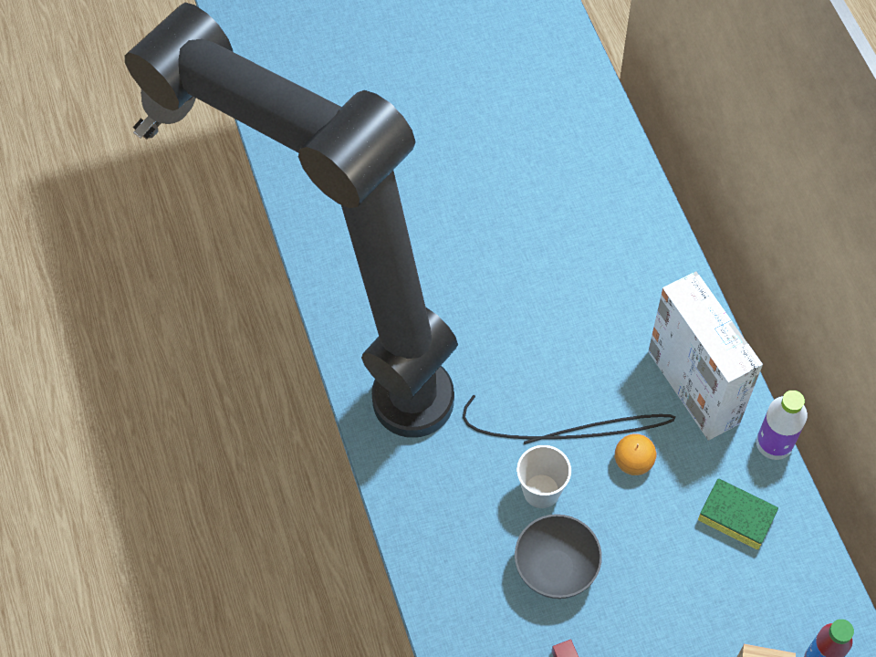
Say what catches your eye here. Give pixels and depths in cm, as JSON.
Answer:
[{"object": "bowl", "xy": [557, 556], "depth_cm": 222.6}, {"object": "cup", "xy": [543, 474], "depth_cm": 228.4}]

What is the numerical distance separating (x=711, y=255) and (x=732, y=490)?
1.179 metres

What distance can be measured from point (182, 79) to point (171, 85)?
0.054 feet

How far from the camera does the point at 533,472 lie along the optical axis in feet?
7.453

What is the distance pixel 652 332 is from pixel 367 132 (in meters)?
0.717

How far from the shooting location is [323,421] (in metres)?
3.259

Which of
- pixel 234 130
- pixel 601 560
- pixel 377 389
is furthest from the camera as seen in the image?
pixel 234 130

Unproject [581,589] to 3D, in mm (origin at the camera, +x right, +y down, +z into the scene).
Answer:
(200, 363, 2153)

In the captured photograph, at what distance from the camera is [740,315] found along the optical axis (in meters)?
3.270

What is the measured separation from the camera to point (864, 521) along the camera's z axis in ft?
9.611

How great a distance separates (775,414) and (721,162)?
1019 millimetres

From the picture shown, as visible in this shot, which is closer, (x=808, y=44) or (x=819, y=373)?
(x=808, y=44)

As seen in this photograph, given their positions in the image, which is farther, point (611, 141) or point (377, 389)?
point (611, 141)

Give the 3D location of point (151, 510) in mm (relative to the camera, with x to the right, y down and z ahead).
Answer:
(-587, 372, 3173)

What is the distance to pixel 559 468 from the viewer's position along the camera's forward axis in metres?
2.244

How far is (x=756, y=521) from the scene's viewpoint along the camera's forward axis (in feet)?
7.273

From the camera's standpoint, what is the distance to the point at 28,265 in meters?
3.447

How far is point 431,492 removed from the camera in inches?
89.71
